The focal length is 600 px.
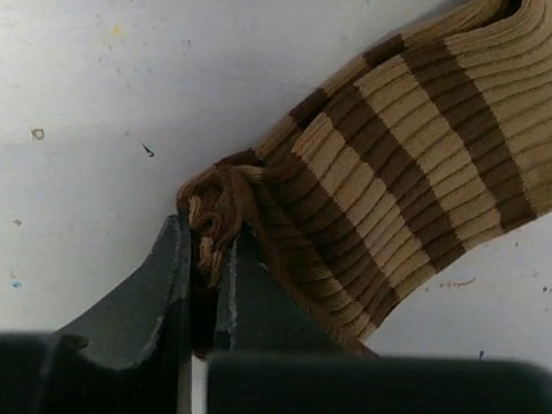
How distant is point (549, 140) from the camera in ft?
0.57

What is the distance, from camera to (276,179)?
6.06 inches

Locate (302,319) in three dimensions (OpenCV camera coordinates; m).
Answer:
(0.004, 0.016, 0.088)

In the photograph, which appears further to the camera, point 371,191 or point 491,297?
point 491,297

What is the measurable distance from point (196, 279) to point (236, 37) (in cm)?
6.3

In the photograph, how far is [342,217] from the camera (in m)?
0.16

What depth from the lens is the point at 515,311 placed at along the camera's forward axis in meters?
0.22

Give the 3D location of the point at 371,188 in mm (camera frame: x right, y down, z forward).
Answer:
(25, -5, 163)

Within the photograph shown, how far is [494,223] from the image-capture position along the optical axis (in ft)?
0.60

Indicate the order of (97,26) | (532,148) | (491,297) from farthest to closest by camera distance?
1. (491,297)
2. (532,148)
3. (97,26)

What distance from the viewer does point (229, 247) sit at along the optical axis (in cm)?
12.1

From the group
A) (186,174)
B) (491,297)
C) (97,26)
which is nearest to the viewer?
(97,26)

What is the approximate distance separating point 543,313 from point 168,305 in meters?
0.18

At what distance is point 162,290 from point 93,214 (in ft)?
0.20

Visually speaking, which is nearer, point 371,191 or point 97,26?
point 97,26

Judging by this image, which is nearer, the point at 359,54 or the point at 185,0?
the point at 185,0

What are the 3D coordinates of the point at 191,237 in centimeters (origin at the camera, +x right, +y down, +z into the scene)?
(-1.8, 0.6, 12.8)

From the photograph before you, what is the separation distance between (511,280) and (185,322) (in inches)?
6.24

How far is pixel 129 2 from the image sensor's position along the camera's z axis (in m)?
0.13

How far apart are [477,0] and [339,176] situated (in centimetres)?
5.8

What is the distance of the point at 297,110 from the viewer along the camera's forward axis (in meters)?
0.15

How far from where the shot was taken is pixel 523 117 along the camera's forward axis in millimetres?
168

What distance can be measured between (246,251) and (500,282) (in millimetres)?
125
